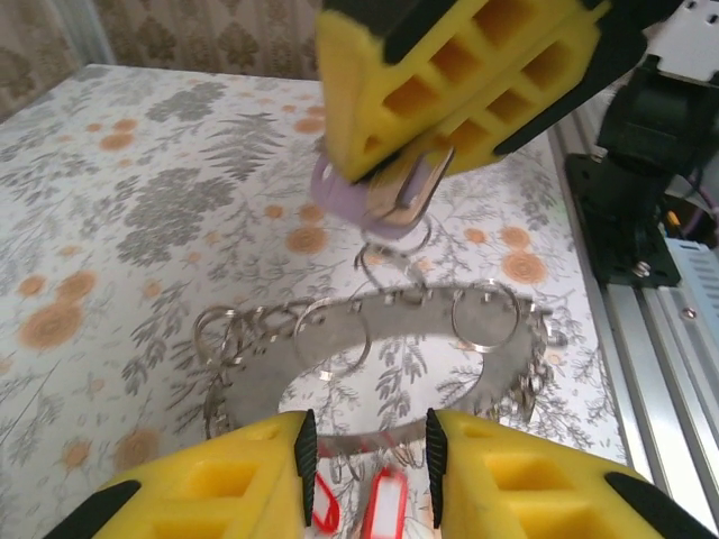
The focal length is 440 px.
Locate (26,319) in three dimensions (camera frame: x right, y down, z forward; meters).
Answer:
(-0.272, 0.040, 0.350)

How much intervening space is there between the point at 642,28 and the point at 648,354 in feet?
1.034

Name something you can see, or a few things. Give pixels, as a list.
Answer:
- keyring (253, 386)

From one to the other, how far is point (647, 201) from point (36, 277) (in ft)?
1.821

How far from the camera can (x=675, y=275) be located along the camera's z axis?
380 millimetres

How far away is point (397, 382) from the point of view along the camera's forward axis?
12.44 inches

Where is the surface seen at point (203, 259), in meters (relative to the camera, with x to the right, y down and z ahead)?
(-0.145, -0.009, 0.398)

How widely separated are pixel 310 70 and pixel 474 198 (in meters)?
0.400

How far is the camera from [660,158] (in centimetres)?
35.4

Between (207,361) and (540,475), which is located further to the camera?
(207,361)

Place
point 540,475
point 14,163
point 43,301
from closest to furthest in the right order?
point 540,475 → point 43,301 → point 14,163

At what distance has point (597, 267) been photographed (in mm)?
388

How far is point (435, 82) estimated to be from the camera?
9.3 centimetres

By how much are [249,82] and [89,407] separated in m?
0.517

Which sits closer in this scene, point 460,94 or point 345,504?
point 460,94

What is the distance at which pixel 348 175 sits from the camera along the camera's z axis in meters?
0.110

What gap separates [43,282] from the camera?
37.8 centimetres

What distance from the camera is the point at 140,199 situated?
0.458 meters
